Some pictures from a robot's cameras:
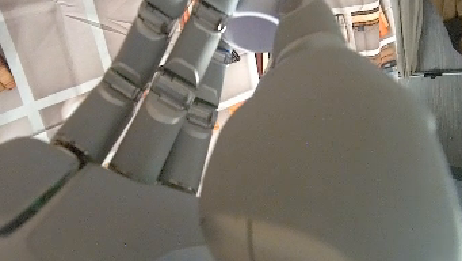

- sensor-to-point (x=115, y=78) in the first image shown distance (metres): 0.10
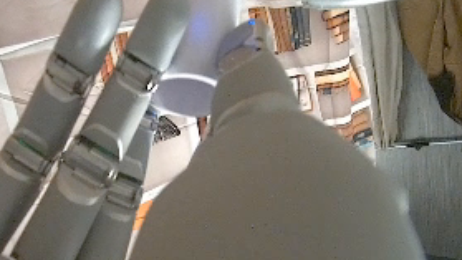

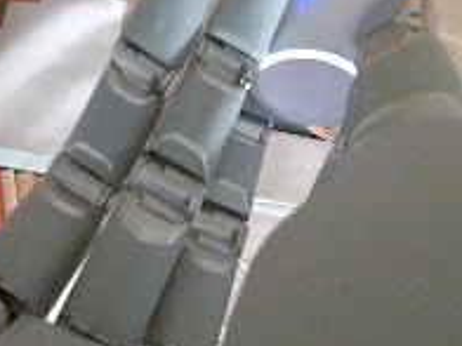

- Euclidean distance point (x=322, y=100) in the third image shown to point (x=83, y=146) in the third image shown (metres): 0.06
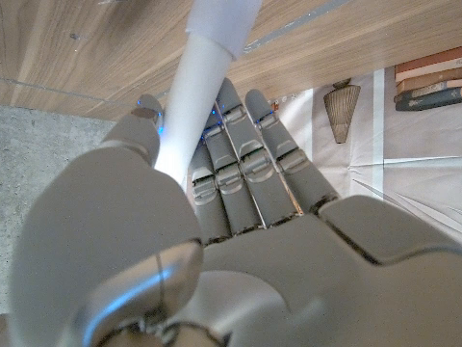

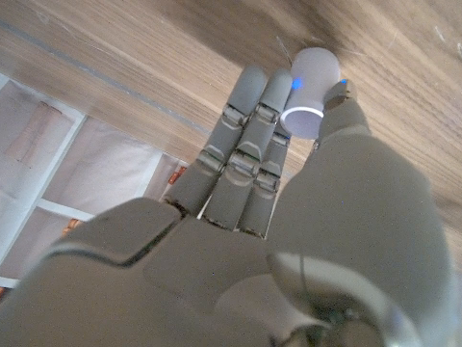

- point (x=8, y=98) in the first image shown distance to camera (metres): 0.47
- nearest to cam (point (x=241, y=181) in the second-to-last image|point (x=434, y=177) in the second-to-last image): point (x=241, y=181) in the second-to-last image
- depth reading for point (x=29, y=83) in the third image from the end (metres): 0.57
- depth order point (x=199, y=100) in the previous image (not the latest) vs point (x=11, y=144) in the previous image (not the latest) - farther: point (x=11, y=144) in the previous image (not the latest)
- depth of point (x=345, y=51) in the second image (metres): 1.13
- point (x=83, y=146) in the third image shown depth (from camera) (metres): 0.11
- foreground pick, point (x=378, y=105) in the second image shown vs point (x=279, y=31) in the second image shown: point (x=279, y=31) in the second image shown
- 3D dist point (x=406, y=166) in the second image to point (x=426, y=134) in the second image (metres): 0.17
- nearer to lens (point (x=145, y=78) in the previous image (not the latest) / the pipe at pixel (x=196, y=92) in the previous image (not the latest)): pipe at pixel (x=196, y=92) in the previous image (not the latest)
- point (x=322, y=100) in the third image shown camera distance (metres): 0.13
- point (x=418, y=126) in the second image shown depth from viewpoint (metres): 2.01
